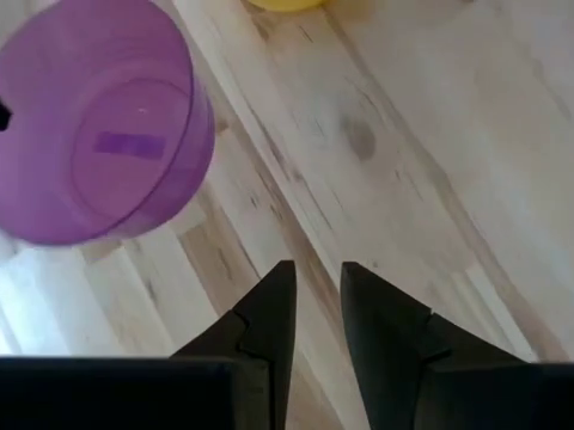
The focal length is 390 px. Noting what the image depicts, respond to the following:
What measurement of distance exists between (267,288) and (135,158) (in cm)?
13.9

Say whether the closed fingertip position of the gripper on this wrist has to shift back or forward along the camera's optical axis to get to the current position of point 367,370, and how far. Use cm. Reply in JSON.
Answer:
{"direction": "back", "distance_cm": 2.7}

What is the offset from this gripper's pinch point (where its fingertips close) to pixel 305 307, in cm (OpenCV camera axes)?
(0.3, 4.5, 16.3)

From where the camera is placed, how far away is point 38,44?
0.603ft

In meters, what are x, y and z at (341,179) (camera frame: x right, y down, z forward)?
(0.037, -0.024, 0.268)

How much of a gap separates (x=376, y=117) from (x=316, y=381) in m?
0.187

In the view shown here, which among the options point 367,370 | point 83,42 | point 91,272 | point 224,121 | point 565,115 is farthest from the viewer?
point 91,272

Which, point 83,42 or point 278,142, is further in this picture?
point 278,142

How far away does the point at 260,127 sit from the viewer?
11.12 inches

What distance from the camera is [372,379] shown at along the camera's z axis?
7.9 centimetres

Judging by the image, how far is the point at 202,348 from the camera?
0.204 feet

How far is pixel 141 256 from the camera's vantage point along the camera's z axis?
302mm

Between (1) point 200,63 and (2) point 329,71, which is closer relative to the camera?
(2) point 329,71

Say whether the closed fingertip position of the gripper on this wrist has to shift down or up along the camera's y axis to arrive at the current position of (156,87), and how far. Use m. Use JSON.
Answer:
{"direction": "up", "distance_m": 0.084}

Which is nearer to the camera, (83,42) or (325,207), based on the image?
(83,42)

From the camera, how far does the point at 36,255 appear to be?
0.327 meters

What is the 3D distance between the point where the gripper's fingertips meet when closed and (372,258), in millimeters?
161

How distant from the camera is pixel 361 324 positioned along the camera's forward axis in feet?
0.275

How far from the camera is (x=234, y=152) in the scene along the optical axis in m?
0.286

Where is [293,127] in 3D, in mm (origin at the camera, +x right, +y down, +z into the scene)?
(5, -62, 276)

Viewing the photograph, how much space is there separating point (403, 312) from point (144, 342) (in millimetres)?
276

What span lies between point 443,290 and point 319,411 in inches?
4.70

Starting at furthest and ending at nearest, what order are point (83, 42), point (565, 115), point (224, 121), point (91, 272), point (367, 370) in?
point (91, 272) → point (224, 121) → point (565, 115) → point (83, 42) → point (367, 370)

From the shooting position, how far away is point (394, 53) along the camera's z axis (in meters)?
0.261

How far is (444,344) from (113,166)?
7.27 inches

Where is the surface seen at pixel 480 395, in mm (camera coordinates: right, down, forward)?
(22, 20, 43)

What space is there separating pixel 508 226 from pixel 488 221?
0.040ft
